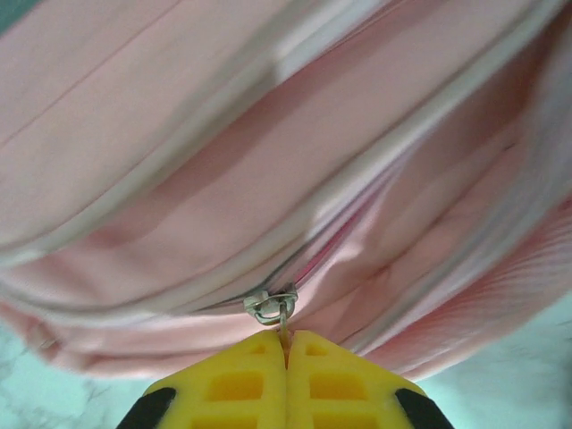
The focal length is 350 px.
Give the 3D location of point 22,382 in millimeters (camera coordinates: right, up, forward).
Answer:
(-166, -104, 220)

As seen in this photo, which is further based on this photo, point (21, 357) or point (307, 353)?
point (21, 357)

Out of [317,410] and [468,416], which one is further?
[468,416]

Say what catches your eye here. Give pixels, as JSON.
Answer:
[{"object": "slider", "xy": [271, 306]}]

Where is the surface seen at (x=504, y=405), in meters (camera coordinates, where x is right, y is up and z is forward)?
(0.111, -0.095, 0.176)

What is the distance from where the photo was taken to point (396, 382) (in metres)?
0.067

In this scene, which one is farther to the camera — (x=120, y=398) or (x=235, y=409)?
(x=120, y=398)

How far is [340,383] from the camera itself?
0.071 meters

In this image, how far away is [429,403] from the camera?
0.059 meters

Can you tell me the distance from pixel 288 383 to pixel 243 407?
1.0 centimetres

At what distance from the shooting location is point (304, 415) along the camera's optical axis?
0.186 feet

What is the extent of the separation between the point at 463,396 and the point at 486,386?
0.013 metres

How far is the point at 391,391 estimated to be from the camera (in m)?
0.063

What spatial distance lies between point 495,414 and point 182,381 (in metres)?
0.181

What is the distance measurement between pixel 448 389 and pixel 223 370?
0.156 m

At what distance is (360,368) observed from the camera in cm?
7.2

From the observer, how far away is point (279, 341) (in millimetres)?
87

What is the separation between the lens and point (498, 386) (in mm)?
177
